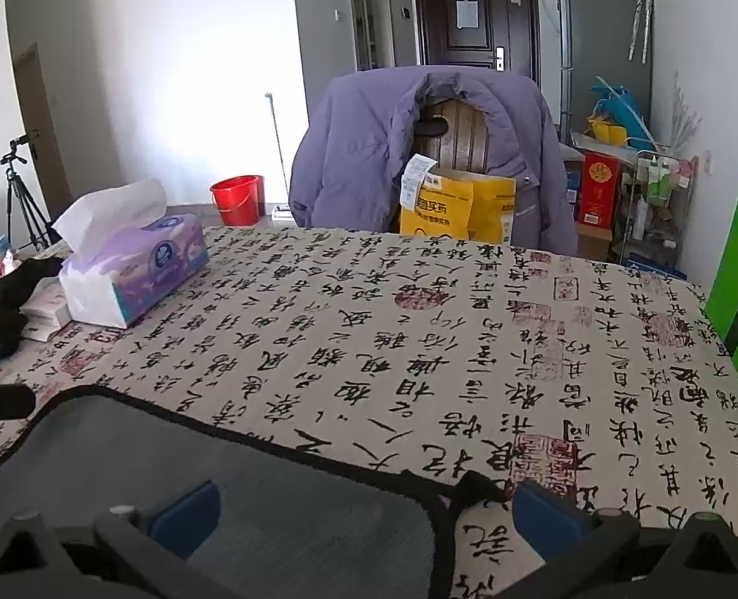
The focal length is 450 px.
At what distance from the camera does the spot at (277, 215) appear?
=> 2.96 metres
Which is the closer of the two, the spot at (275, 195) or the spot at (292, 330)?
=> the spot at (292, 330)
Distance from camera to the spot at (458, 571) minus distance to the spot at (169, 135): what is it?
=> -2.83 metres
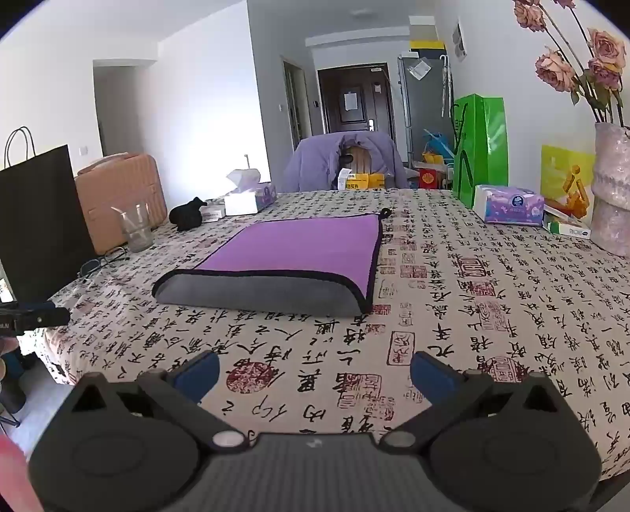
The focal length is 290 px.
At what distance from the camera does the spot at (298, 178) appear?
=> 1.30 metres
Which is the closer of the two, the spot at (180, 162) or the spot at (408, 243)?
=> the spot at (408, 243)
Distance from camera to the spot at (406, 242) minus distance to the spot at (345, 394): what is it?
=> 0.25 metres
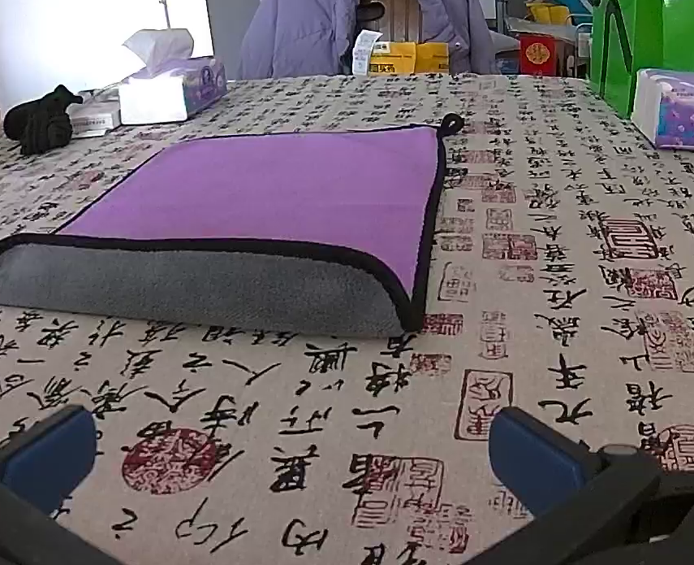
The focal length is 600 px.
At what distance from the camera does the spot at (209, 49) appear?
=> 2.98 metres
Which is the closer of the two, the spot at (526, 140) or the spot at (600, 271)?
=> the spot at (600, 271)
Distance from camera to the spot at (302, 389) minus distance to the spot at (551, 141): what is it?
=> -0.28 metres
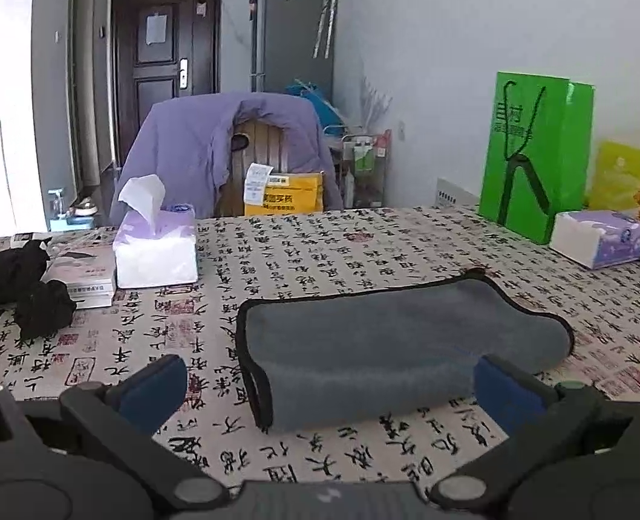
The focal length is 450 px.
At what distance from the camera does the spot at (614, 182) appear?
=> 0.76 metres
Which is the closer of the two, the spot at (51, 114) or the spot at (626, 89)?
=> the spot at (626, 89)
